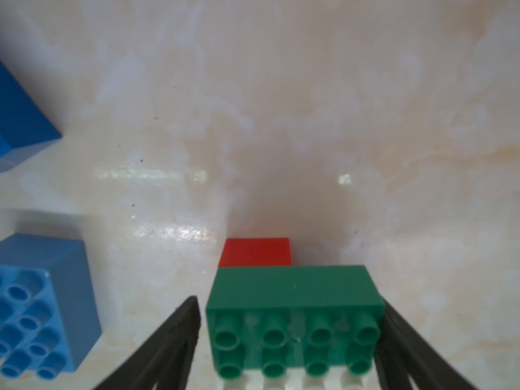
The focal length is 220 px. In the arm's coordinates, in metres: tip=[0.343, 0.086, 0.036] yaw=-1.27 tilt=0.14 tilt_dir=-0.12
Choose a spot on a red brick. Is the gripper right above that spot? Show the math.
Red brick: pixel (255, 251)
Going straight down, the gripper lands at: (285, 313)
Error right in the image ≈ -0.014 m
Error up in the image ≈ 0.020 m
Image right, in the arm's axes = (cos(yaw), sin(yaw)) = (cos(-1.27), sin(-1.27)) = (0.296, -0.955)
Image up, in the arm's axes = (-sin(yaw), cos(yaw)) = (0.955, 0.296)
Move = error right × image right + error up × image up = -0.014 × (0.296, -0.955) + 0.020 × (0.955, 0.296) = (0.015, 0.019) m
Goal = tip + move = (0.343, 0.086) + (0.015, 0.019) = (0.358, 0.105) m
Length of the move = √(0.015² + 0.019²) = 0.024 m
Lined up (within 0.02 m)? 0.024 ≥ 0.02, so no
